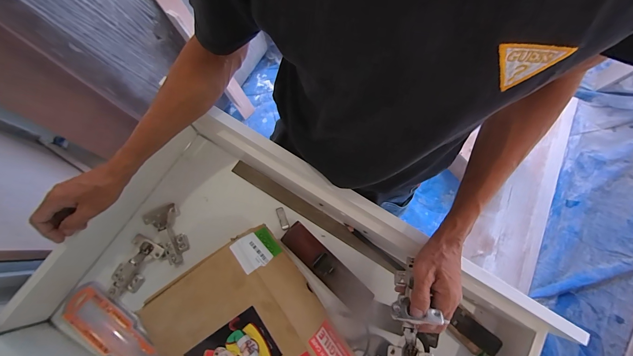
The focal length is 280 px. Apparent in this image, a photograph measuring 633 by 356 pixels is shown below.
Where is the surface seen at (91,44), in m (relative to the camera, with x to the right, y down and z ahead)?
(-0.745, -0.444, 0.912)

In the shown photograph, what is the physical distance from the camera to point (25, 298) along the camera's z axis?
0.42 metres

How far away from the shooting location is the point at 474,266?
425mm

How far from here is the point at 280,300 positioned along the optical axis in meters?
0.40

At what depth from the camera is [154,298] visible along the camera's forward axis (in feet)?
1.40

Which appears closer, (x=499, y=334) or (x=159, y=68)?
(x=499, y=334)

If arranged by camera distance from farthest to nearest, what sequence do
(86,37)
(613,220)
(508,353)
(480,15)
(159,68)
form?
(613,220) → (159,68) → (86,37) → (508,353) → (480,15)

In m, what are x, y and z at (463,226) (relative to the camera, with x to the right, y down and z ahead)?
(0.199, 0.065, 0.372)

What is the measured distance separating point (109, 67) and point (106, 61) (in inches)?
0.84

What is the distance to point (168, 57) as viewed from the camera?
3.583 feet

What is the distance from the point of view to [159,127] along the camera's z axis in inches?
16.58

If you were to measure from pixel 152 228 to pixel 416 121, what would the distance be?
1.699 ft

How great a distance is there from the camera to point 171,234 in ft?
1.70

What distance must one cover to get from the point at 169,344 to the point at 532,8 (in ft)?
1.75

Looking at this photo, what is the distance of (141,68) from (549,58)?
1223 mm

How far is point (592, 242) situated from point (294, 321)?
1.79m

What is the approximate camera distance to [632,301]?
4.505ft

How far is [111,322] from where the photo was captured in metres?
0.49

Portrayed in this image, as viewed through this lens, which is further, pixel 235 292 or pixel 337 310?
pixel 337 310

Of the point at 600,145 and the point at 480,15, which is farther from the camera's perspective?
the point at 600,145

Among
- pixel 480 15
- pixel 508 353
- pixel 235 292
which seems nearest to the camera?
pixel 480 15

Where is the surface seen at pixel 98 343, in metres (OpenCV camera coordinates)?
(-0.375, 0.285, 0.473)

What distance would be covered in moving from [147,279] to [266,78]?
126.9 cm
